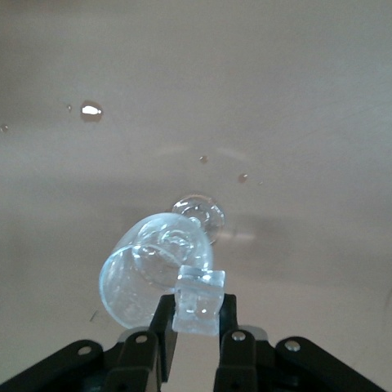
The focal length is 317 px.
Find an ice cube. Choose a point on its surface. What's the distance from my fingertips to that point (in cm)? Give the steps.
Where the fingertips would meet: pixel (197, 312), depth ≈ 16.4 cm
Ice cube: pixel (199, 301), depth ≈ 14.4 cm
Ahead = object depth - fingertip depth = 14.4 - 16.4 = -2.0 cm
Right of the fingertips ≈ 0.2 cm
Down from the fingertips ≈ -1.2 cm
Distance = sqrt(ahead^2 + right^2 + down^2) = sqrt((-2.0)^2 + 0.2^2 + (-1.2)^2) = 2.3 cm
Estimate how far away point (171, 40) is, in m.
0.374
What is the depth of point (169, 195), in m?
0.403
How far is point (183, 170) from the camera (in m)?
0.396
